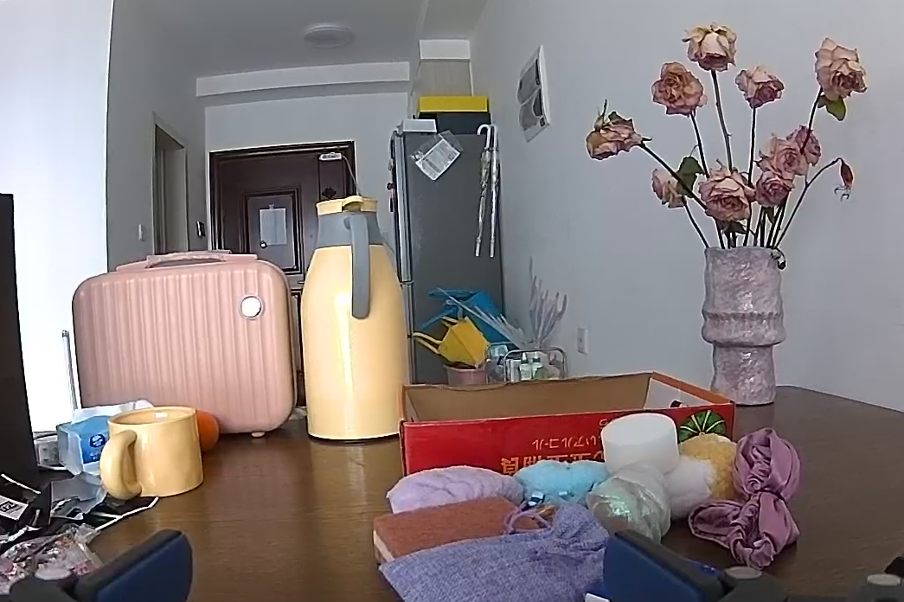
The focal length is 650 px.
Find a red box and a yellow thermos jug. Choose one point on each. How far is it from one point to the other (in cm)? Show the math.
Red box: at (502, 426), depth ≈ 57.4 cm
Yellow thermos jug: at (353, 298), depth ≈ 78.4 cm
Difference in the image plane ≈ 20.3 cm
Depth difference = 78.4 − 57.4 = 21.0 cm
Total distance = √(difference in the image plane² + depth difference²) = √(20.3² + 21.0²) = 29.2 cm
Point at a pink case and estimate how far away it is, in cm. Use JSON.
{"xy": [176, 329], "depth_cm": 82.5}
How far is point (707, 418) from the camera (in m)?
0.574
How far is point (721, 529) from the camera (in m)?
0.424
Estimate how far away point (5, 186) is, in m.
2.711
